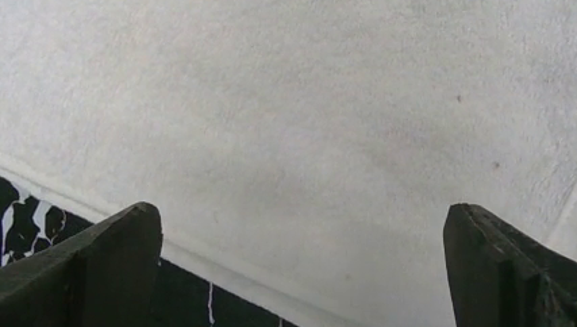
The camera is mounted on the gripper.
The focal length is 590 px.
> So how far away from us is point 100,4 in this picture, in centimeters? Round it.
Maybe 22cm.
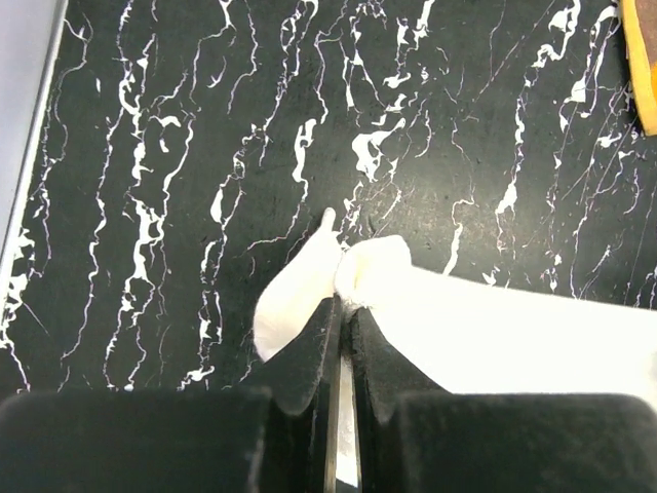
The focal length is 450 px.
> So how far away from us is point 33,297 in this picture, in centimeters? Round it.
Maybe 37cm.
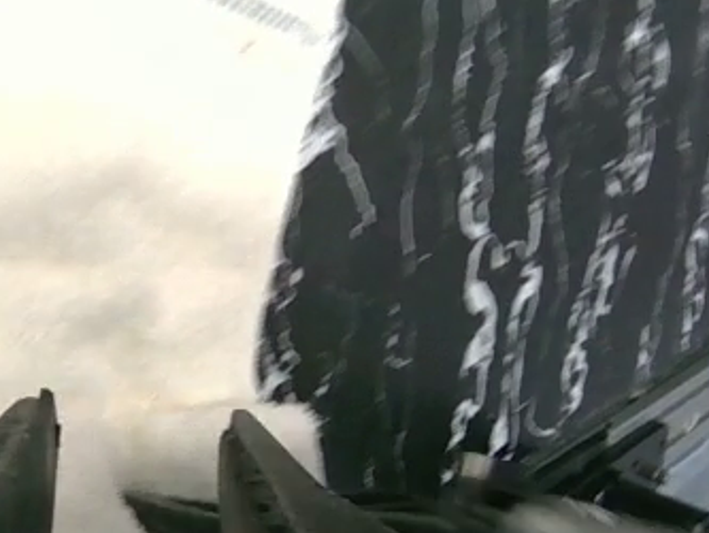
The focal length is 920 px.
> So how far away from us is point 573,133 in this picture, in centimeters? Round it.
Maybe 47cm.
